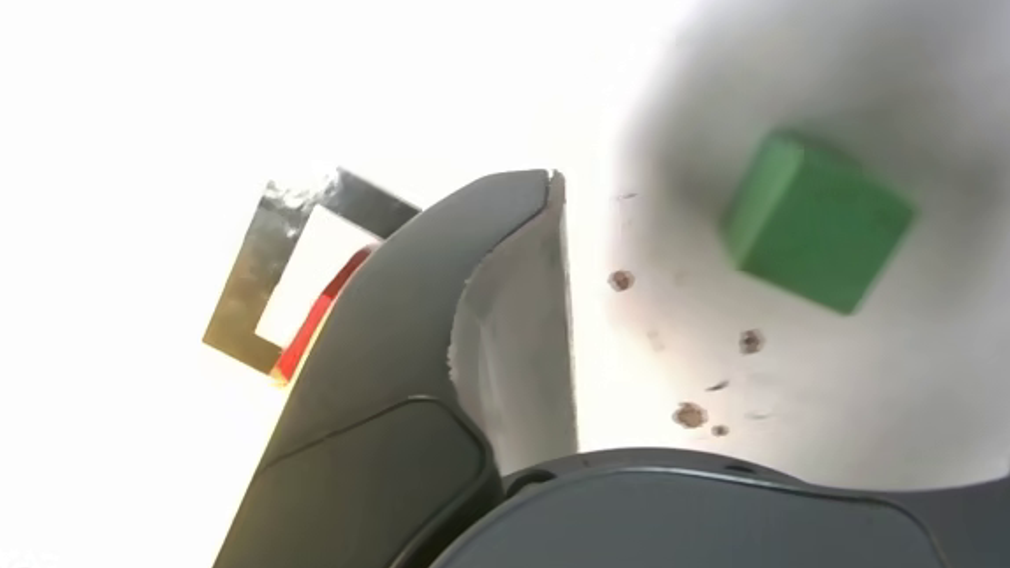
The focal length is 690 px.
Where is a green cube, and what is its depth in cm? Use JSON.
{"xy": [820, 218], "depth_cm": 19.6}
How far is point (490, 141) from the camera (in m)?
0.235
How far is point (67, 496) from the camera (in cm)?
30.5
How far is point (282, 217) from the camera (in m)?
0.249
